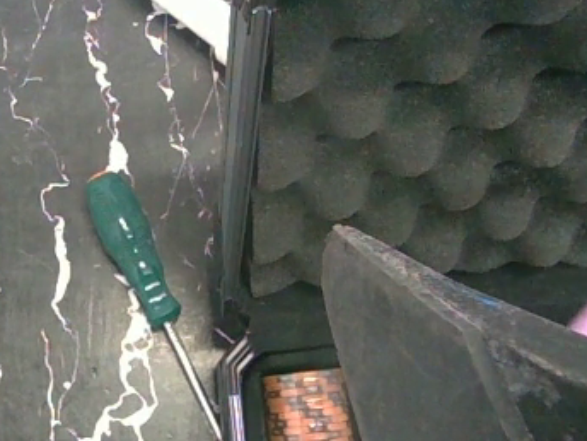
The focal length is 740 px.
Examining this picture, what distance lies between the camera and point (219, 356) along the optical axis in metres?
0.401

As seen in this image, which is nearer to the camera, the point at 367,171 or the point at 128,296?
the point at 367,171

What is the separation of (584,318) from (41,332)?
10.35 inches

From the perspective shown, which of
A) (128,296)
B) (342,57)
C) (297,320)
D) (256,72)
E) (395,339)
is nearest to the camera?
(395,339)

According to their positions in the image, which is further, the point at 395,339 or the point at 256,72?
the point at 256,72

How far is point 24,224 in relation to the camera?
1.307 ft

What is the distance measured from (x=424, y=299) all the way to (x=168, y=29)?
0.370 meters

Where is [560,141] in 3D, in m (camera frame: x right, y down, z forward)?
(0.096, -0.031, 0.302)

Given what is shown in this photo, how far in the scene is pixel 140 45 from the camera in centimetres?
44.0

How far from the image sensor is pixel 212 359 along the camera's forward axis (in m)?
0.400

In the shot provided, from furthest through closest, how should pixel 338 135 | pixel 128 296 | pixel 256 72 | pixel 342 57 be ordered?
pixel 128 296 → pixel 338 135 → pixel 342 57 → pixel 256 72

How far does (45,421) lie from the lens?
37.5cm

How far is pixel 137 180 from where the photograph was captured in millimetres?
418

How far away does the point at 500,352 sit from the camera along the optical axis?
93 mm

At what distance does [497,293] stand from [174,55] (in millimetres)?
219

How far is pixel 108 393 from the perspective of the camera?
38.5cm

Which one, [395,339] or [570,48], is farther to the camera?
[570,48]

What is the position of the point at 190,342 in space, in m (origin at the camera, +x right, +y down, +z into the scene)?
(-0.056, 0.065, 0.400)

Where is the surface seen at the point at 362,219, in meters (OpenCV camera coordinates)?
(0.027, -0.001, 0.323)

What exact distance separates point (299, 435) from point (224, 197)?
128 millimetres

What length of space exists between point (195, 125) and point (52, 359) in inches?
6.15

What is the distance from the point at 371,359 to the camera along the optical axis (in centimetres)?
13.2

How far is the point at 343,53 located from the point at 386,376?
14.3 centimetres
